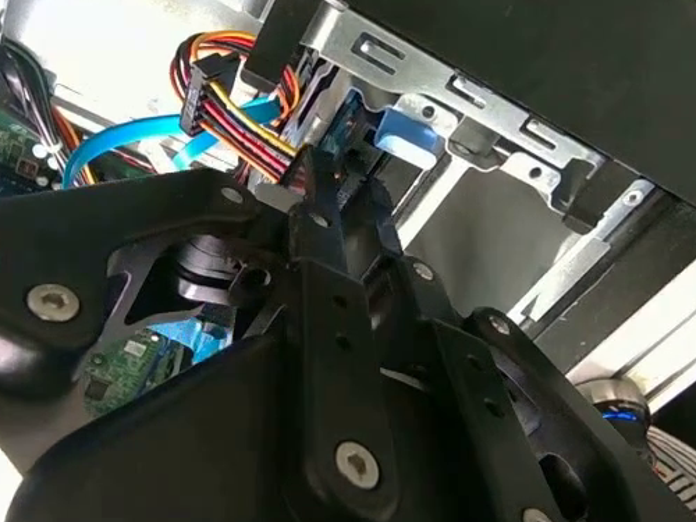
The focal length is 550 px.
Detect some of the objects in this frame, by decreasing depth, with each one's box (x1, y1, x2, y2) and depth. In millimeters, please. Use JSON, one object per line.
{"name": "green circuit board", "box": [84, 329, 185, 416], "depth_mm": 395}
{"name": "blue flat cable", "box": [64, 97, 278, 188], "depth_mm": 202}
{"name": "multicolored power cable", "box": [170, 31, 301, 181], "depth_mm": 151}
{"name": "blue plastic latch", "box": [374, 110, 441, 170], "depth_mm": 141}

